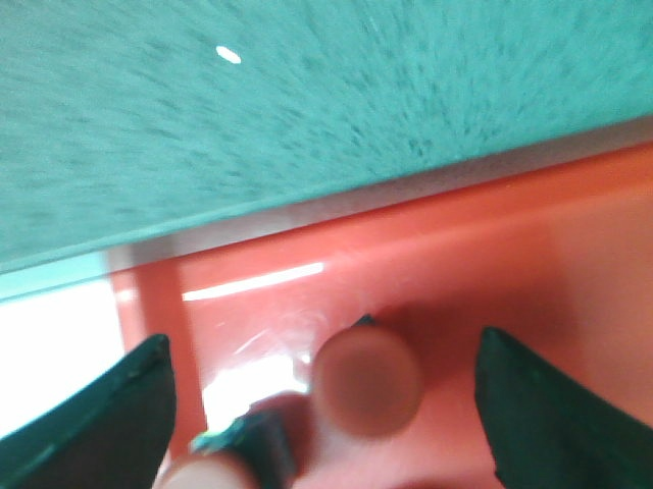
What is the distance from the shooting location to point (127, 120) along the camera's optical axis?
16.4 cm

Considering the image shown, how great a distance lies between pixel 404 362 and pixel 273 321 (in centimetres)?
9.5

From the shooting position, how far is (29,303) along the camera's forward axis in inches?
10.23

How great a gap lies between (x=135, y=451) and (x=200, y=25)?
12.9 cm

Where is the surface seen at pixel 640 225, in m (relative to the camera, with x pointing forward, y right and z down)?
(0.228, 0.142, -0.003)

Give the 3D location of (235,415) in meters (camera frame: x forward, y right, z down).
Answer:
(0.240, -0.042, 0.087)

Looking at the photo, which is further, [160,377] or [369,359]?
[369,359]

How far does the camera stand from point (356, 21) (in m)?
0.158

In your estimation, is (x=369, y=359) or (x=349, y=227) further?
(x=349, y=227)

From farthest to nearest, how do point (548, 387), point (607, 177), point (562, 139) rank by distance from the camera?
point (607, 177) > point (562, 139) > point (548, 387)

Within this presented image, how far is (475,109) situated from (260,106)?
0.066 metres

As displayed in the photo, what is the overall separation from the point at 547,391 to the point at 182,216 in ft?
0.376

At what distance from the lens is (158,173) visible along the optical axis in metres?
0.161

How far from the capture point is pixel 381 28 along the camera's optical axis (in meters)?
0.157

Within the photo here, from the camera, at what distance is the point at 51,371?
25.5 centimetres

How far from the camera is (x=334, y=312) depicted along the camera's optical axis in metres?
0.240

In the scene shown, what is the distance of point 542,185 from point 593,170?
0.023 metres

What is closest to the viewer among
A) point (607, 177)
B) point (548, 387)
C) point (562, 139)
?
point (548, 387)

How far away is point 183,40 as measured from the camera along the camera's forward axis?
164mm

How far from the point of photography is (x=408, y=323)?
0.236 metres

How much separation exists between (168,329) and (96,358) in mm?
45

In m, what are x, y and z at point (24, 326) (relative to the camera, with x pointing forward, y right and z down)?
(0.259, -0.152, 0.048)

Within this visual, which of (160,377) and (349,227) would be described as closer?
(160,377)
